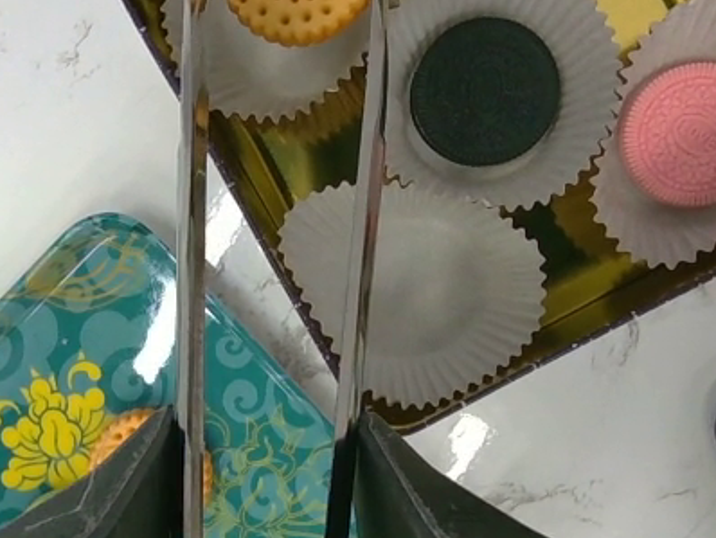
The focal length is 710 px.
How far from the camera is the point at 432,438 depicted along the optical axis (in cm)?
25.7

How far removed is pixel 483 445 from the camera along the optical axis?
0.842 feet

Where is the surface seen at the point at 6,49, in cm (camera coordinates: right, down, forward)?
(-13.4, -8.4, 26.1)

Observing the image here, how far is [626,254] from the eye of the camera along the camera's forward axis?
231mm

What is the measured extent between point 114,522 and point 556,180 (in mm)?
173

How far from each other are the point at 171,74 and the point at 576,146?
0.404ft

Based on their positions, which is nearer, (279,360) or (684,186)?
(684,186)

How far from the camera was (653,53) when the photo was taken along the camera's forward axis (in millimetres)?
222

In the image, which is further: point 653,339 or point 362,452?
point 653,339

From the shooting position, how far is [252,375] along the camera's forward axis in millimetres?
257

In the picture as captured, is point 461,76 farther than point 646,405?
No

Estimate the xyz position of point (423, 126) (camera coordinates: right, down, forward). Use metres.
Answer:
(0.020, -0.045, 0.232)

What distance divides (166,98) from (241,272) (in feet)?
0.23

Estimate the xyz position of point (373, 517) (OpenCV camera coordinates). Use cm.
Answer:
(0.3, 4.1, 11.4)

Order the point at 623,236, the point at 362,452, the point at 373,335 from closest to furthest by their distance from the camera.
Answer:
1. the point at 362,452
2. the point at 623,236
3. the point at 373,335

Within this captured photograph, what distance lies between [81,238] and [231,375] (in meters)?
0.07

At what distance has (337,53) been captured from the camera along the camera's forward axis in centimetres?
22.3

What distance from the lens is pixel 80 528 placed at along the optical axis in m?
0.08

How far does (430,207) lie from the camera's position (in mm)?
229

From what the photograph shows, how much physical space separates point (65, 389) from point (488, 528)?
0.713 ft

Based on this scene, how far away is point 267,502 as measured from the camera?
0.844ft

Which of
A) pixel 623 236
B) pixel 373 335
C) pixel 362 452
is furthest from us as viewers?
pixel 373 335

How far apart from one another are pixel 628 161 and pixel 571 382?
0.08m
